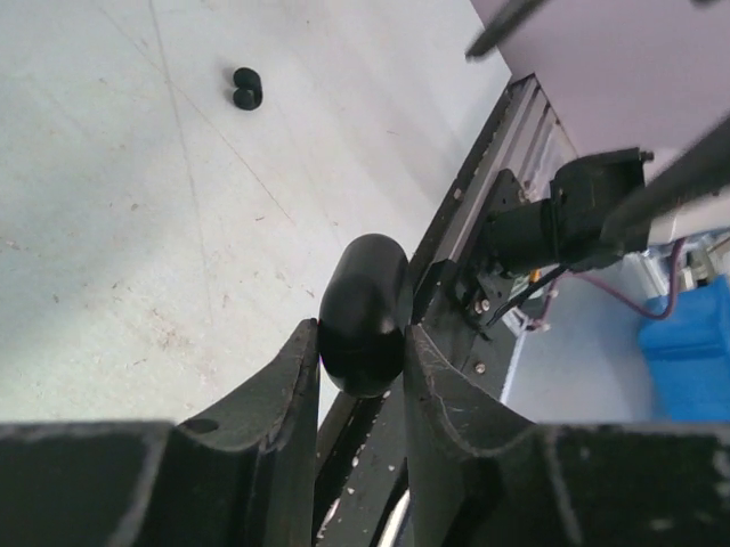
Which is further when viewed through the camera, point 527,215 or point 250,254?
point 527,215

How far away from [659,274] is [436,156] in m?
0.632

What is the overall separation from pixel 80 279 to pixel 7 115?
0.082m

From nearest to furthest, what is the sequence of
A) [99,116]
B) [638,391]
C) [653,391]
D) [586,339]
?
[99,116], [586,339], [638,391], [653,391]

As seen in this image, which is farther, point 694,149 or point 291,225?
point 291,225

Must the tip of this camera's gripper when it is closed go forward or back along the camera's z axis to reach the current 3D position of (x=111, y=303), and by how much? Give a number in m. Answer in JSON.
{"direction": "forward", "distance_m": 0.090}

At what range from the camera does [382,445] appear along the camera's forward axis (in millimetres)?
336

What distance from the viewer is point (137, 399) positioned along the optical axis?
0.238 m

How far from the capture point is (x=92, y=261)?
238 millimetres

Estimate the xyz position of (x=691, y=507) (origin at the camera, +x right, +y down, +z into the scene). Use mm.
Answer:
(21, 15, 31)

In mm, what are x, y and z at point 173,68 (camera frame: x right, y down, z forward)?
(-113, -121, 291)

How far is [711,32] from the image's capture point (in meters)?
0.552

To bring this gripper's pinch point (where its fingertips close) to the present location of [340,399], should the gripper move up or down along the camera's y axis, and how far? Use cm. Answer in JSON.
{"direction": "down", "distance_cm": 6.6}

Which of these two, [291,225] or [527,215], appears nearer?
[291,225]

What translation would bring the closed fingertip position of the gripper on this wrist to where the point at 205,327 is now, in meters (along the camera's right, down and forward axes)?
(-0.087, 0.012, 0.120)

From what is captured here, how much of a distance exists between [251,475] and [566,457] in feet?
0.100

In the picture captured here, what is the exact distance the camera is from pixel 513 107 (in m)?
0.616

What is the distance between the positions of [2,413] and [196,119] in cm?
18.3

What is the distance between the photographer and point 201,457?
0.043 m

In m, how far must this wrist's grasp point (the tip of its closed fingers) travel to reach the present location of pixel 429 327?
0.254

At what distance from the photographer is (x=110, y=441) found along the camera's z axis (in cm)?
3.4

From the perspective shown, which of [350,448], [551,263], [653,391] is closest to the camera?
[350,448]

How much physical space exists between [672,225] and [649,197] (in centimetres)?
25.4

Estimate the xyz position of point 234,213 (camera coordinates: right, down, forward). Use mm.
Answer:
(-79, -36, 298)

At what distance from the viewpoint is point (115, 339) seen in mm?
237

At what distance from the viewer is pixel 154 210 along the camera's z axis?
26.5cm

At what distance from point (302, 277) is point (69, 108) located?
15.7 centimetres
